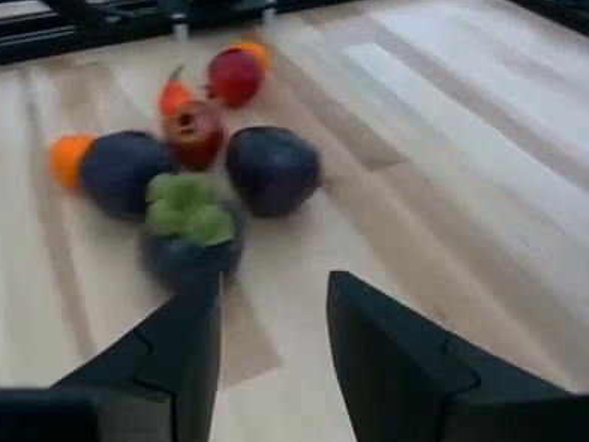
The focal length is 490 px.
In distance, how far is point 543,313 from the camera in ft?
0.977

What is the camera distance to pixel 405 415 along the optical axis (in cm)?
7.2

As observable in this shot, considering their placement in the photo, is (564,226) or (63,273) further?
(564,226)

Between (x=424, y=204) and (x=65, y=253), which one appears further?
(x=424, y=204)

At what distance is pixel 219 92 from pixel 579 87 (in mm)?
341

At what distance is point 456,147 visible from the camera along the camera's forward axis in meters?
0.409

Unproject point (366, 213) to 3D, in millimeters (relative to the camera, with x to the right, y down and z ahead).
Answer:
(48, -5, 345)

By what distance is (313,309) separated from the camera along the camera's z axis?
0.284m

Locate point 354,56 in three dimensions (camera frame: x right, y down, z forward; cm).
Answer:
(6.0, -17.1, 51.2)

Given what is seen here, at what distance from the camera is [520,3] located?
0.634 m

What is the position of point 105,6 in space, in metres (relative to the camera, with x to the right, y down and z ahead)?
(-0.196, -0.223, 0.479)

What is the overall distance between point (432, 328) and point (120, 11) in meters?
0.520

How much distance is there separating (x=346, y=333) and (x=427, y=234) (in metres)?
0.254

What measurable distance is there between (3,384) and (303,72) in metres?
0.371

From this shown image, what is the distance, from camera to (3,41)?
1.479 feet

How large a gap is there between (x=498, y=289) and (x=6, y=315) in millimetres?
287

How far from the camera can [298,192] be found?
1.013ft

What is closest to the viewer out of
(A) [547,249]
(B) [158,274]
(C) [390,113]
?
(B) [158,274]

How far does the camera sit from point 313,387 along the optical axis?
0.820ft

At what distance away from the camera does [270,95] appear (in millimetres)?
446

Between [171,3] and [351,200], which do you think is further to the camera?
[171,3]

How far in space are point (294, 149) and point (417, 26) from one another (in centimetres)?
35.1

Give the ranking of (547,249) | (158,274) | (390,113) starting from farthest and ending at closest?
(390,113) → (547,249) → (158,274)
